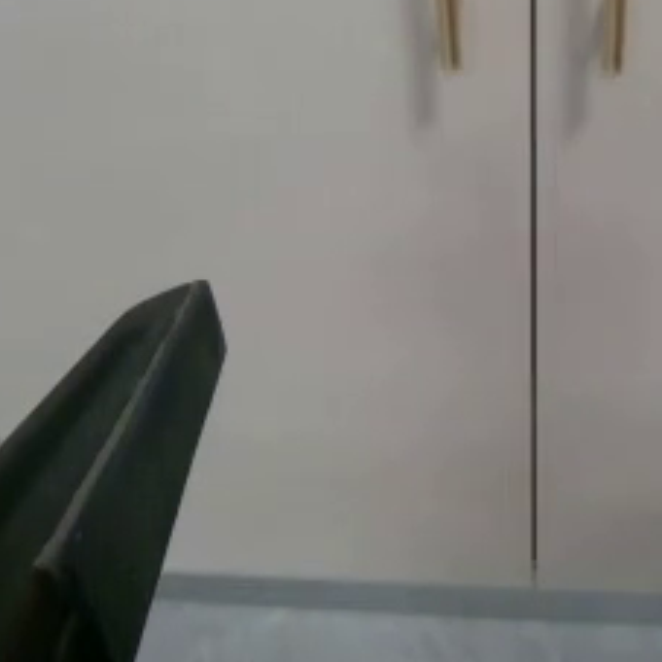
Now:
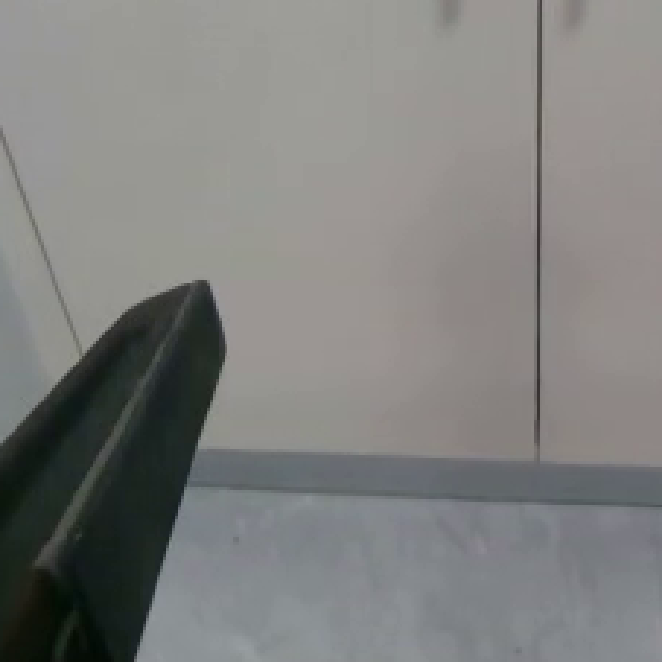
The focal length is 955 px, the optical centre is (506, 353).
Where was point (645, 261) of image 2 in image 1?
[658, 383]
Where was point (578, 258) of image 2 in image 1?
[580, 380]
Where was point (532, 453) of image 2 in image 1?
[526, 579]
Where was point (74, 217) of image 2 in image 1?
out of view
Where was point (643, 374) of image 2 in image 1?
[654, 500]
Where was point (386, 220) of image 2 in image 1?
[355, 340]
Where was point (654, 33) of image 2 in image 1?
out of view
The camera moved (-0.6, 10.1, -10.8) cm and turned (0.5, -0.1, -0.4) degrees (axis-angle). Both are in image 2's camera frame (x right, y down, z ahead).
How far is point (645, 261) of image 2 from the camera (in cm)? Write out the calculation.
Match in image 1: (658, 383)
Lens distortion: small
With the camera's turn undone = (658, 383) rotated by (-0.5, 0.1, 0.4) degrees = (660, 392)
Shift in y = 392 - 261 = 131 px
Pixels from centre = 392 - 353 = 39 px
Depth = (focal length × move down - pixels from centre × move ahead) / shift = (955 × 10.1 - 39 × (-10.8)) / 131 = (9645.5 - (-421.2)) / 131 = 10066.7 / 131 = 76.8 cm
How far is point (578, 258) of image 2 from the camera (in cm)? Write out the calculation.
Match in image 1: (580, 380)
Lens distortion: small
With the camera's turn undone = (580, 380) rotated by (-0.5, 0.1, 0.4) degrees = (581, 389)
Shift in y = 389 - 258 = 131 px
Pixels from centre = 389 - 353 = 36 px
Depth = (focal length × move down - pixels from centre × move ahead) / shift = (955 × 10.1 - 36 × (-10.8)) / 131 = (9645.5 - (-388.8)) / 131 = 10034.3 / 131 = 76.6 cm
